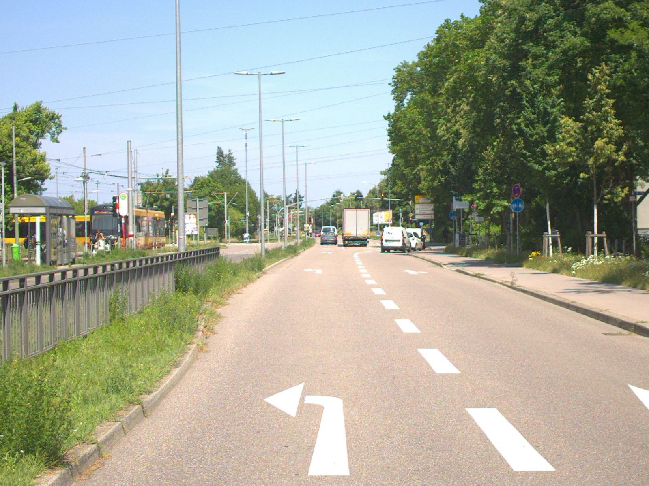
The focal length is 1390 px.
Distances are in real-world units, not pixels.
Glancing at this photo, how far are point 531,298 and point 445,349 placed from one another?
526 inches

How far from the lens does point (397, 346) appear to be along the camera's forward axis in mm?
18265

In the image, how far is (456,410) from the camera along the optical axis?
1171 centimetres

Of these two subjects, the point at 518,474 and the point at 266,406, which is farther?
the point at 266,406

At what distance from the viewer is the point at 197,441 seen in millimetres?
10173

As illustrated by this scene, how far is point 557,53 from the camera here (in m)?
52.3

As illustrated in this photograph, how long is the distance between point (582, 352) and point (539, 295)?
14802 mm

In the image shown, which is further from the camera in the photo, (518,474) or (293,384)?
(293,384)

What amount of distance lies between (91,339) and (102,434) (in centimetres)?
711

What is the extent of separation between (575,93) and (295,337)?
41532mm

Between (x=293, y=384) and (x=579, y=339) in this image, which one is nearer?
(x=293, y=384)

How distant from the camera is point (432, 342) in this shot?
19.0 m

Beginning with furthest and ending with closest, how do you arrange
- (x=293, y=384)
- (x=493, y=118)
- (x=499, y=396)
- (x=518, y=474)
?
(x=493, y=118) → (x=293, y=384) → (x=499, y=396) → (x=518, y=474)

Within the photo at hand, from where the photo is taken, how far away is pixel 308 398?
41.3 ft

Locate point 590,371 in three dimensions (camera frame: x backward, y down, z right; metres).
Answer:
(-15.24, 1.40, 2.93)

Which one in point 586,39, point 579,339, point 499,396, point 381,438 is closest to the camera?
point 381,438

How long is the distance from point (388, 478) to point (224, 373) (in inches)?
247

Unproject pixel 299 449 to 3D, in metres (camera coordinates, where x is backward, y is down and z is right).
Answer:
(-9.60, 1.42, -0.18)

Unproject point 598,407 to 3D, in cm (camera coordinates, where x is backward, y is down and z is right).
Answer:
(-1207, 143, 239)

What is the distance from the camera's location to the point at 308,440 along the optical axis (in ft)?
33.1

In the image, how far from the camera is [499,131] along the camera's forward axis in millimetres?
77405

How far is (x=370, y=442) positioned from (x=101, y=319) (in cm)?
829

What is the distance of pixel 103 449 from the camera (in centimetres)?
908
